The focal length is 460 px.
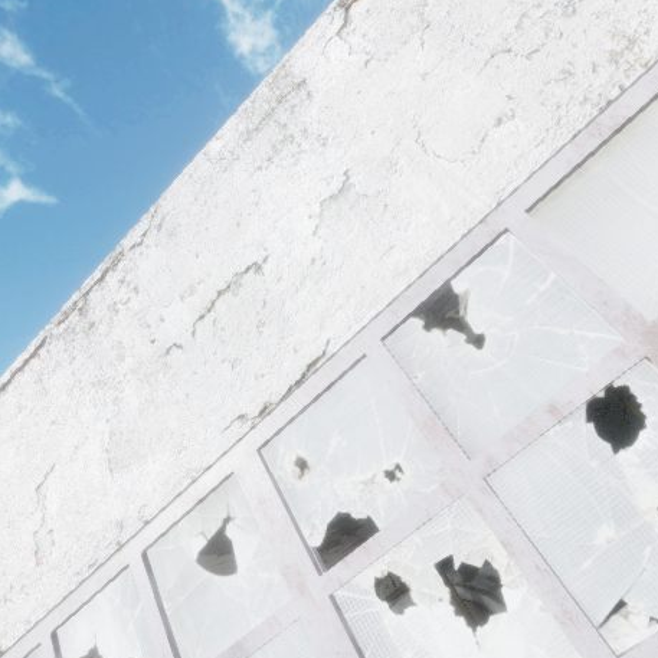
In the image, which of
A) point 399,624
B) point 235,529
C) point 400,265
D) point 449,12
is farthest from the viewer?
point 235,529

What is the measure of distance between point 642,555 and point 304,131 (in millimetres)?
17989

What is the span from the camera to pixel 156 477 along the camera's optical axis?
4001 mm

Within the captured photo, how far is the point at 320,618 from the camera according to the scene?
2.94 m

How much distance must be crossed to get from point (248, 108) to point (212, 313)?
208cm

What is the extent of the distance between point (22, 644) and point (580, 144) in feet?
20.5

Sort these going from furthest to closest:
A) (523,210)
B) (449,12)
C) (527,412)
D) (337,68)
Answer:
(527,412) → (337,68) → (449,12) → (523,210)

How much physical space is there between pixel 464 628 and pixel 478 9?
927 cm

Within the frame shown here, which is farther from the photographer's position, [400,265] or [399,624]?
[399,624]

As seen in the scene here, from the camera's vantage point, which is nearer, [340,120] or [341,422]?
[340,120]

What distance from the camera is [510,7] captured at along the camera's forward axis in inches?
136

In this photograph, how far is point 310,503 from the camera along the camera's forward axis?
39.9 feet

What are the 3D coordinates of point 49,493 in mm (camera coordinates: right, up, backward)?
(-2728, -1632, -4687)

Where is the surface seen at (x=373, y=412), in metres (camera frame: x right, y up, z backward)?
(0.97, -1.80, -9.69)

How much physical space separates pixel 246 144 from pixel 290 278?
1.59 m

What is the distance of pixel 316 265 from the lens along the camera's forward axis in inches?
147

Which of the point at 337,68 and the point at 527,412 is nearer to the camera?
the point at 337,68

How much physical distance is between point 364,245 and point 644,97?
200 cm

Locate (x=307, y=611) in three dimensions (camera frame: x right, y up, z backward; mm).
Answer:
(-141, -1900, -3000)

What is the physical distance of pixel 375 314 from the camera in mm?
3322

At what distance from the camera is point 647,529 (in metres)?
14.8

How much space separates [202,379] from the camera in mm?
4035

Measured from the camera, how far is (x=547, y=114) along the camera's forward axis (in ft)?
10.0
